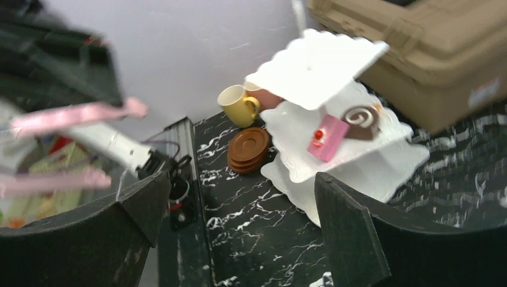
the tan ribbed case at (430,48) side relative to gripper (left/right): right
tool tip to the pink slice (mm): 263
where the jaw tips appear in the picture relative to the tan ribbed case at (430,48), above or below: below
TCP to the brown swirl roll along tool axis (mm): 210
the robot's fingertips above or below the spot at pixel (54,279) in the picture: above
